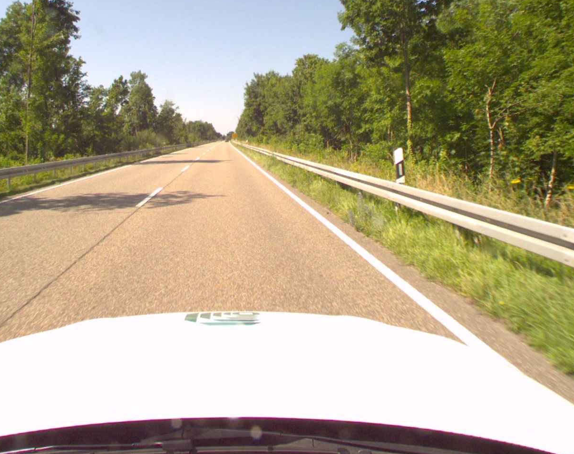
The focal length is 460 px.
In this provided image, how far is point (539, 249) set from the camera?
4.54 metres

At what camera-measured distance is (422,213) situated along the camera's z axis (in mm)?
7274

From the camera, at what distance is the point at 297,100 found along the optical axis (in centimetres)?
4181

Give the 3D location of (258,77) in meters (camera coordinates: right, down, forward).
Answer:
(-4.67, -24.05, 73.43)

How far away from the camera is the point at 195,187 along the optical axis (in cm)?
1438

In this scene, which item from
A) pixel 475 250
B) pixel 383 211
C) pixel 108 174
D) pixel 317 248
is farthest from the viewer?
pixel 108 174

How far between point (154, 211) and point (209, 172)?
10924 mm

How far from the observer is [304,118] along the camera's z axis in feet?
136

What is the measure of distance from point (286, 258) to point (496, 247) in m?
2.31

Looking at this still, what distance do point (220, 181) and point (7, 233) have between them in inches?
387

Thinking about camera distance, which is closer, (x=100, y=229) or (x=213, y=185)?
(x=100, y=229)

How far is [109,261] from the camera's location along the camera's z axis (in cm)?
581

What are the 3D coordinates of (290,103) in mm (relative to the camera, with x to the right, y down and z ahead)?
(245, -11425, 42841)

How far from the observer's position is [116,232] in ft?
24.4

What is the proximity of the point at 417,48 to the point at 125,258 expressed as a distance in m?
16.1

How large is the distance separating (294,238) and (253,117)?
68.7 m

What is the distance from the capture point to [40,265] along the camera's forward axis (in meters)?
5.41

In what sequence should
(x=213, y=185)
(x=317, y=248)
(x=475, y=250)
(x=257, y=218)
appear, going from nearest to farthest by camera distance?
(x=475, y=250), (x=317, y=248), (x=257, y=218), (x=213, y=185)

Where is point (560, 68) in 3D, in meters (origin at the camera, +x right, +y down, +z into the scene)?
(7.47, -4.40, 13.50)

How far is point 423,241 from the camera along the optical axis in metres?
6.14

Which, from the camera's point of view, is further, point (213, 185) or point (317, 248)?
point (213, 185)

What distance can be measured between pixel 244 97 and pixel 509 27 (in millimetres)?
62357

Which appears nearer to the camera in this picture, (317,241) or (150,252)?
(150,252)
